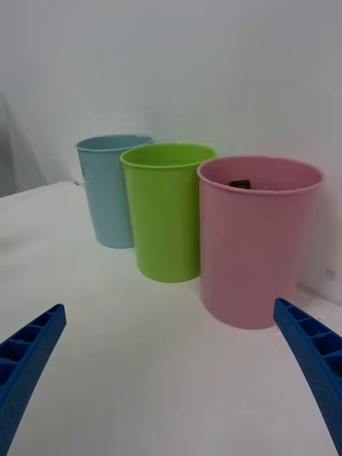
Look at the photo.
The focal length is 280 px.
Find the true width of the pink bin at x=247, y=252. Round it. About 14cm.
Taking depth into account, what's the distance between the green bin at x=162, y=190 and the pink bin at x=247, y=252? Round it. ~16cm
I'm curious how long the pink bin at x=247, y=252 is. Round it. Probably 26cm.
